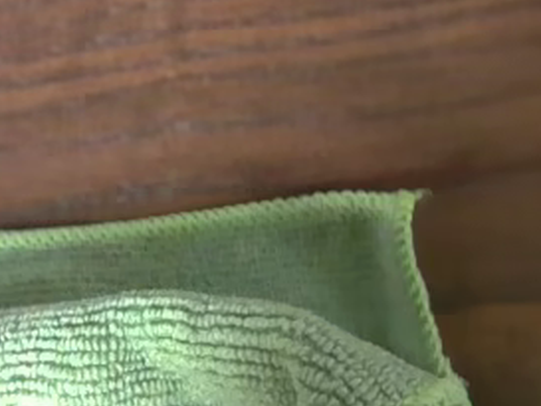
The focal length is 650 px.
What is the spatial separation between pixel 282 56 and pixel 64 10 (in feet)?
0.18

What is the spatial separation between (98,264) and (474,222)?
0.272ft

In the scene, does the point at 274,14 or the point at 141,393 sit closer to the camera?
the point at 141,393

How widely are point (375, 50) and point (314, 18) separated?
0.63 inches

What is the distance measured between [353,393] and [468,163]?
0.206 feet

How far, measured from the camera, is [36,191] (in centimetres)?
15.4

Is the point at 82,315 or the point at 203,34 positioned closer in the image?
the point at 82,315

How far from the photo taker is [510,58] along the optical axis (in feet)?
0.44

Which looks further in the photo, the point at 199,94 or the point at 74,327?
the point at 199,94

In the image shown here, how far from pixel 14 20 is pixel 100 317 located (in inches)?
3.15

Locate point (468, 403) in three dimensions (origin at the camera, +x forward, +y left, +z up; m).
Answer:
(0.121, -0.039, -0.039)

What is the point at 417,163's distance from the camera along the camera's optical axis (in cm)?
13.6

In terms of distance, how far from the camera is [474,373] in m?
0.12

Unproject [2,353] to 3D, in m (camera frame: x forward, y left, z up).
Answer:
(0.130, 0.052, -0.030)

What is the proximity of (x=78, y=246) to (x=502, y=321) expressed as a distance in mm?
94

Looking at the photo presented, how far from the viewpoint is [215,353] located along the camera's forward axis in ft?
0.39

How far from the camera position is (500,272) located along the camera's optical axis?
127 millimetres

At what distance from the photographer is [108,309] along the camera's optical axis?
0.13m

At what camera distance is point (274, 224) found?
0.14 m

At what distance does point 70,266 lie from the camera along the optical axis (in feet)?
0.49

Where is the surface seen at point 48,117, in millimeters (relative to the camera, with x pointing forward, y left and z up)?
(157, 51, 19)
